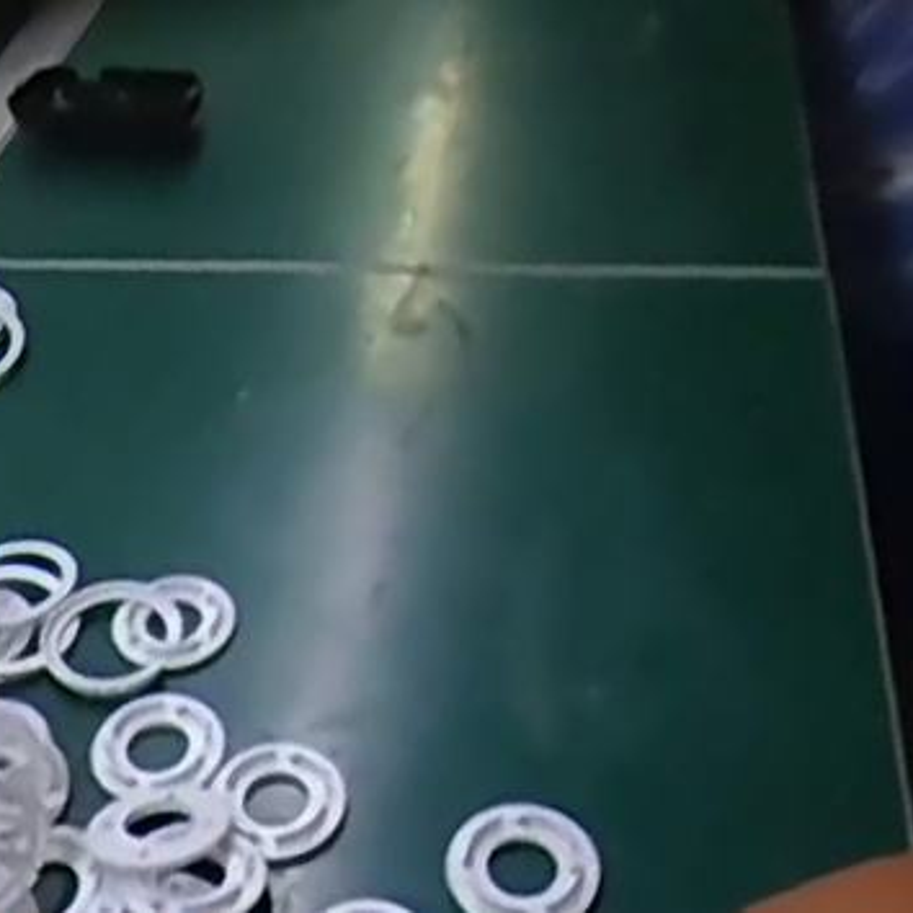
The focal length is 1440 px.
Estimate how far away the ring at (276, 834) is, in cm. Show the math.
Edge pixels: (255, 746), (313, 851)
True size ~ 3.9 cm
Size in pixels = sqrt((313 - 255)**2 + (851 - 746)**2) = 120 px
Distance from the camera = focal length * true size / size in pixels = 1440 * 3.9 / 120 = 46.8 cm
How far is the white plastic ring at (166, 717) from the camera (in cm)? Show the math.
Edge pixels: (91, 746), (225, 746)
True size ~ 4.6 cm
Size in pixels = 225 - 91 = 134 px
Distance from the camera = focal length * true size / size in pixels = 1440 * 4.6 / 134 = 49.4 cm
